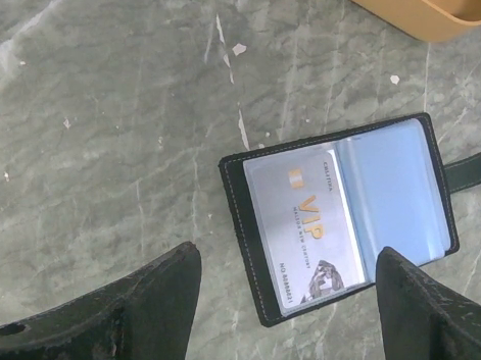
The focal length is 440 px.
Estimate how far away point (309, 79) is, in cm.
28.4
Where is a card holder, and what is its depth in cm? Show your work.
Location: (383, 154)
Edges: (323, 135), (361, 289)
Span in the image = √((361 − 323)² + (289 − 135)²) = 159 px
Real span ≈ 10.1 cm
Distance from the camera = focal length × real span / span in the image = 440 × 10.1 / 159 = 27.9 cm
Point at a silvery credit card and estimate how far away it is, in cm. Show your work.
Location: (292, 177)
Edges: (287, 151), (323, 298)
Span in the image = √((323 − 287)² + (298 − 151)²) = 151 px
Real span ≈ 9.3 cm
Distance from the camera = focal length × real span / span in the image = 440 × 9.3 / 151 = 27.1 cm
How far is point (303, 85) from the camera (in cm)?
28.2
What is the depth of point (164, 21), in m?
0.249
